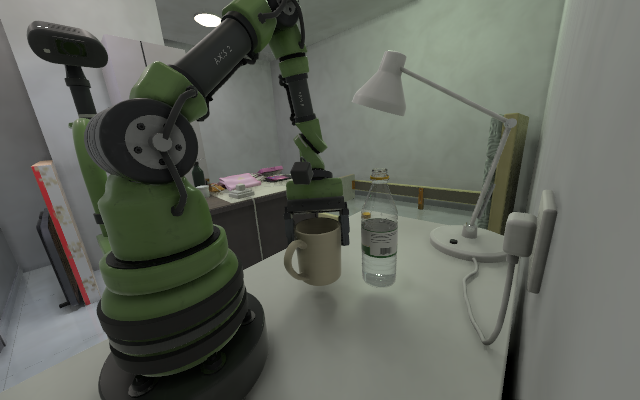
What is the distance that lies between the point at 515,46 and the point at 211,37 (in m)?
3.33

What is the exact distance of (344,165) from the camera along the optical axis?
165.35 inches

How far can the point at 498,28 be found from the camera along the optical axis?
8.015 ft

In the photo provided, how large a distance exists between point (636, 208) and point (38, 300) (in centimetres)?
289.1

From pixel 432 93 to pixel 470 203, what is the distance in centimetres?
147.3

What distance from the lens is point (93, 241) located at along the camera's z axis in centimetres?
209.6

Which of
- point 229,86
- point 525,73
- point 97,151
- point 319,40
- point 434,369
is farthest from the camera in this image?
point 229,86

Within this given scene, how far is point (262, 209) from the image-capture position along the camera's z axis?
1269mm

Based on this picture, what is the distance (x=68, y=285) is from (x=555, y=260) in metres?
2.40

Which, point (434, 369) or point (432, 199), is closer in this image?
point (434, 369)

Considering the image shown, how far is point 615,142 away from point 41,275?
11.171 feet

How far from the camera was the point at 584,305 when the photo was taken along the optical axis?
0.09 metres

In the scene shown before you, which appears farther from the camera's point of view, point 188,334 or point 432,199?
point 432,199

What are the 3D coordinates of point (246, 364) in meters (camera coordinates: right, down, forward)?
(-0.081, 0.180, 0.255)

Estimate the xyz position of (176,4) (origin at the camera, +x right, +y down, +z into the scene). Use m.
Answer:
(-1.633, -2.225, 2.643)

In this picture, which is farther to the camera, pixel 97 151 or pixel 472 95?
pixel 472 95

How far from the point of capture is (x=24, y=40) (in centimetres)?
167.7

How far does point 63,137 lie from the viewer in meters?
1.88

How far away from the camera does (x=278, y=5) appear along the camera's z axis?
30.0 cm

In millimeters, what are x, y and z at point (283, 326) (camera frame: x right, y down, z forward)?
(-55, 191, 351)

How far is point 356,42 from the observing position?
3.50m

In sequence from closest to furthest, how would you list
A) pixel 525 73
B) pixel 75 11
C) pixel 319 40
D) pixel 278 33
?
pixel 278 33, pixel 75 11, pixel 525 73, pixel 319 40

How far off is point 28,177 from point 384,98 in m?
3.23
